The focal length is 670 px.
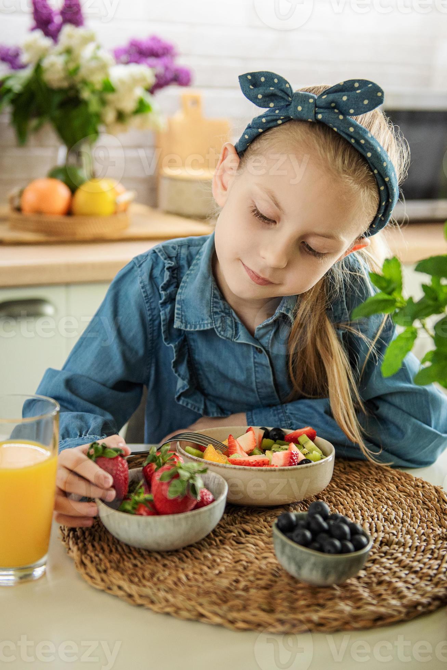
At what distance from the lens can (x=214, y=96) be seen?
2.62 meters

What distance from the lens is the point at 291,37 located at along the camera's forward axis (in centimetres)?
267

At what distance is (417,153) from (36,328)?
1475 millimetres

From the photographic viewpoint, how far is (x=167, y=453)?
29.6 inches

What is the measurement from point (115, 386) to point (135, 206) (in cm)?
155

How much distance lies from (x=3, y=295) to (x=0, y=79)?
0.83m

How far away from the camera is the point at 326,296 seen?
1113 mm

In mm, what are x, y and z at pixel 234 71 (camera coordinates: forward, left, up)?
(2623, -41, 1029)

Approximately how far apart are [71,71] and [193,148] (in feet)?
1.87

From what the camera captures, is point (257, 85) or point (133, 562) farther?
point (257, 85)

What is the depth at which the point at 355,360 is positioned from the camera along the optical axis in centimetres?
111

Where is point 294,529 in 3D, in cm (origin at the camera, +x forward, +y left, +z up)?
(66, -7, -19)

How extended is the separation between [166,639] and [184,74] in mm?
2099

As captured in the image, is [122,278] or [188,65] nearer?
[122,278]

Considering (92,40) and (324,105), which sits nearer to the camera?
(324,105)

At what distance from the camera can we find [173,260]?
1.16 meters

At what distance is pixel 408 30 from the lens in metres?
2.80

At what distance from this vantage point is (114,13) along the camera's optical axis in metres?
2.41

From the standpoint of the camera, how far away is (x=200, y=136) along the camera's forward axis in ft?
8.17

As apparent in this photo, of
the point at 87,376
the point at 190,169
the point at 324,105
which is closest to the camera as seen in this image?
the point at 324,105

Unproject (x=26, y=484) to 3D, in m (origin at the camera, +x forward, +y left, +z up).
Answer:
(0.67, 0.20, -0.15)

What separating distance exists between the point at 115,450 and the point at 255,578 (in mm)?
213

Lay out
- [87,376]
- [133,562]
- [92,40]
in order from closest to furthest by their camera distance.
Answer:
[133,562] < [87,376] < [92,40]
